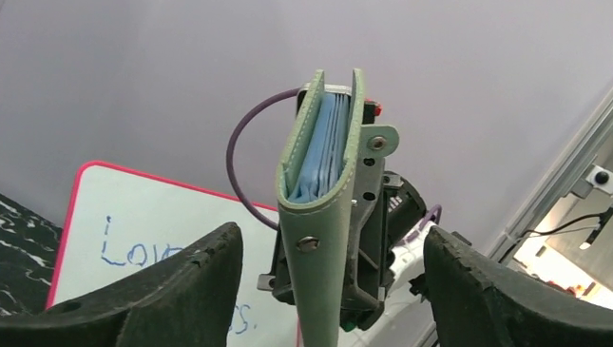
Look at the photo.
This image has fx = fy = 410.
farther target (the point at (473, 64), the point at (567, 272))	The point at (567, 272)
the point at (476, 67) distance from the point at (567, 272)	3.11 m
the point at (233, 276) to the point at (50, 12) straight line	0.85 m
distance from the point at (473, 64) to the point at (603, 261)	3.03 m
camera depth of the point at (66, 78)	0.80 m
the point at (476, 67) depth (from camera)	0.73 m
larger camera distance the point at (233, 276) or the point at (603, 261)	The point at (603, 261)
